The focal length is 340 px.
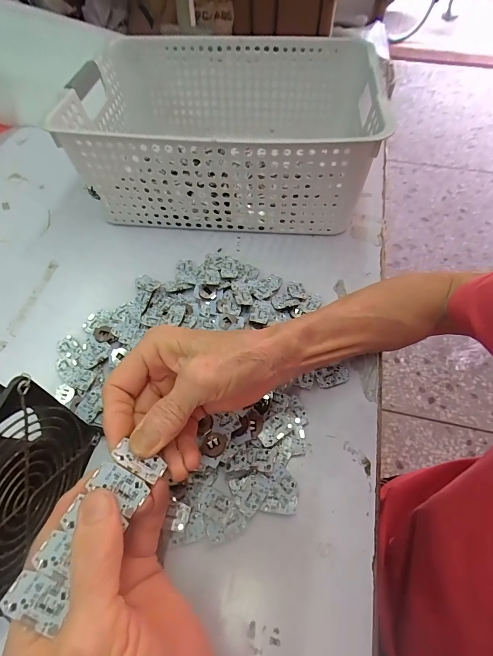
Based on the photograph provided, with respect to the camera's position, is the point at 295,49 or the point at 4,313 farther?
the point at 295,49

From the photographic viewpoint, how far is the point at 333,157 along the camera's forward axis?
322 millimetres

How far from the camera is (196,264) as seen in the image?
0.394m

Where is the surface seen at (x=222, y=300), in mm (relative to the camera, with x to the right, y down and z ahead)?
(-24, -27, 342)

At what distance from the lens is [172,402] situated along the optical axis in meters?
0.194

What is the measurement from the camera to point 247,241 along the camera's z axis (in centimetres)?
42.2

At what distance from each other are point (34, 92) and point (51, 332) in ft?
2.148

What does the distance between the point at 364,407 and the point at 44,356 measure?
303mm

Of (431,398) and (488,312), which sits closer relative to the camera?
(488,312)

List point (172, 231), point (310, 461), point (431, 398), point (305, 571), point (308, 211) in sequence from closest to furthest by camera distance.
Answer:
1. point (305, 571)
2. point (310, 461)
3. point (308, 211)
4. point (172, 231)
5. point (431, 398)

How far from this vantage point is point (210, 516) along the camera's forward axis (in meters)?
0.248

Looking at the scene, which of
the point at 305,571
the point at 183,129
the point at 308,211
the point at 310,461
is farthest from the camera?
the point at 183,129

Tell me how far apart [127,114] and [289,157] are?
0.323 meters

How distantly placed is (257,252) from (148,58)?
0.335 meters

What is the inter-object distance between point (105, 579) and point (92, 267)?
0.334 meters

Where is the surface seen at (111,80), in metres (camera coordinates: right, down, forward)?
(-0.184, -0.336, 0.463)

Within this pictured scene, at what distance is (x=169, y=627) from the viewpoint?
162mm

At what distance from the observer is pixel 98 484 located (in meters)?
0.174

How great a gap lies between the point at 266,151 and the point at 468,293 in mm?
217

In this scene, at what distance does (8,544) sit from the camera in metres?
0.200

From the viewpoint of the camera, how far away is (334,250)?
409 millimetres

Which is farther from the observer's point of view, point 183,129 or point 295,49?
point 183,129

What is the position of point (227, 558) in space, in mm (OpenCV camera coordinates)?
(-13, 162, 239)
